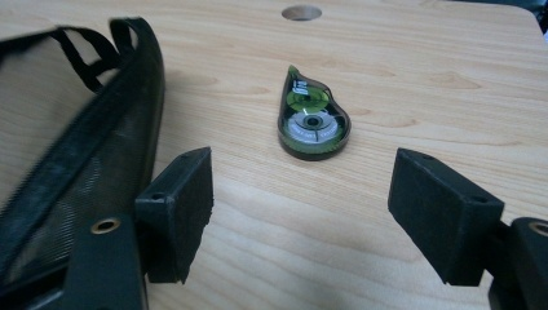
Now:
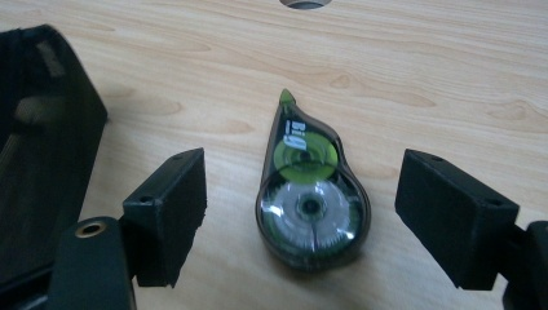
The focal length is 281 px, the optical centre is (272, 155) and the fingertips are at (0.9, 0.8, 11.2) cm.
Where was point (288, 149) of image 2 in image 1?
[295, 95]
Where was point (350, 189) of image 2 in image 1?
[337, 112]
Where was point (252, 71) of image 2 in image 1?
[266, 59]
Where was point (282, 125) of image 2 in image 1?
[291, 83]
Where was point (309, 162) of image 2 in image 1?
[310, 100]
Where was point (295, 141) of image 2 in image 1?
[300, 90]
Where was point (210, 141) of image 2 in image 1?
[239, 98]
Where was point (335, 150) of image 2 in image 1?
[326, 95]
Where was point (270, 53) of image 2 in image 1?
[278, 48]
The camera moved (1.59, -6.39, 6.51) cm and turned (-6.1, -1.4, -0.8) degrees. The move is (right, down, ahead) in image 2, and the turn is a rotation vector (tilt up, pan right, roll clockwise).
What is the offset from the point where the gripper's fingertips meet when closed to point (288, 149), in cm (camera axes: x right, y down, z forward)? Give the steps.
In image 1: (295, 95)
Lens distortion: small
Corrected for the turn = (295, 95) rotated by (6.1, 1.4, 0.8) degrees = (304, 63)
Disparity in y = 63 - 149 = -86 px
Pixels from centre = 63 - 155 = -92 px
Depth = (focal length × move down - pixels from centre × move ahead) / disparity = (281 × (-6.39) - (-92) × 6.51) / (-86) = (-1795.59 - (-598.92)) / (-86) = -1196.67 / (-86) = 13.9 cm
Right of the camera = (x - centre x) × depth / focal length = (288 - 272) × 13.9 / 281 = 0.8 cm
Down from the camera = (y - centre y) × depth / focal length = (149 - 155) × 13.9 / 281 = -0.3 cm
Offset = (right, down, depth) - fingertips = (0.8, -0.3, 13.9) - (0.9, 0.8, 11.2) = (-0.1, -1.1, 2.7) cm
Would the fingertips close on that exact spot? no
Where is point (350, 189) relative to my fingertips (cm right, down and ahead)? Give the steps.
In image 1: (337, 112)
Lens distortion: small
Corrected for the turn = (337, 112) rotated by (6.1, 1.4, 0.8) degrees = (347, 81)
Disparity in y = 81 - 189 = -108 px
Pixels from centre = 81 - 155 = -74 px
Depth = (focal length × move down - pixels from centre × move ahead) / disparity = (281 × (-6.39) - (-74) × 6.51) / (-108) = (-1795.59 - (-481.74)) / (-108) = -1313.85 / (-108) = 12.2 cm
Right of the camera = (x - centre x) × depth / focal length = (350 - 272) × 12.2 / 281 = 3.4 cm
Down from the camera = (y - centre y) × depth / focal length = (189 - 155) × 12.2 / 281 = 1.5 cm
Offset = (right, down, depth) - fingertips = (3.4, 1.5, 12.2) - (0.9, 0.8, 11.2) = (2.5, 0.7, 1.0) cm
Would the fingertips close on that exact spot? maybe
